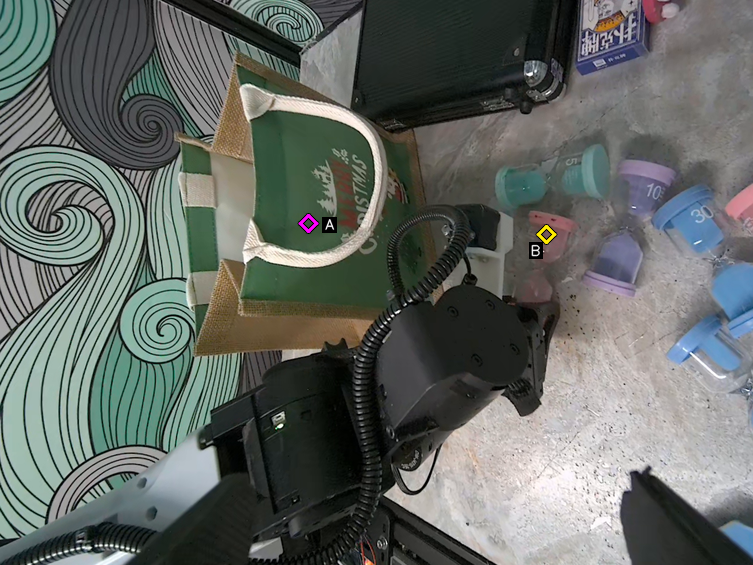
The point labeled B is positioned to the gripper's right.
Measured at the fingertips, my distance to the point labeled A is 315 millimetres.
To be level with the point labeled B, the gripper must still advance 311 millimetres.
